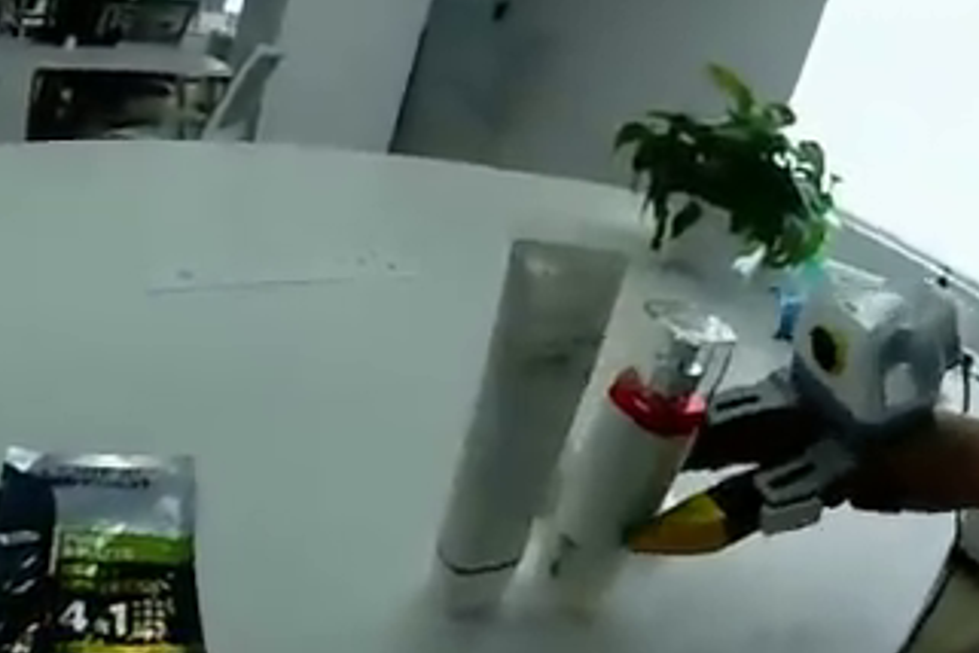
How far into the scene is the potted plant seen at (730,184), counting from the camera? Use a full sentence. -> From where the picture was taken, the potted plant seen at (730,184) is about 99 centimetres away.
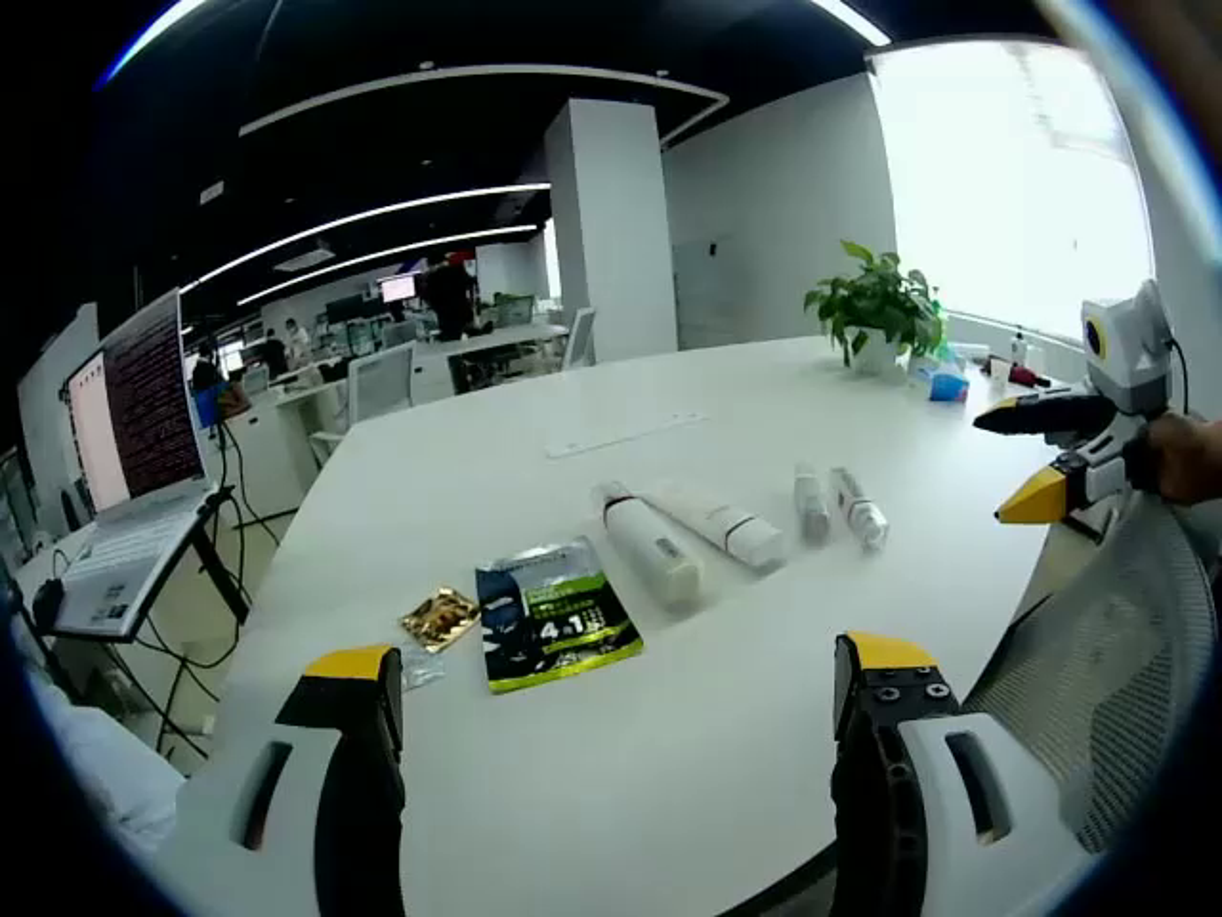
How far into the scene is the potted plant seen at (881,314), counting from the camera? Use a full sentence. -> From where the picture was taken, the potted plant seen at (881,314) is about 80 centimetres away.
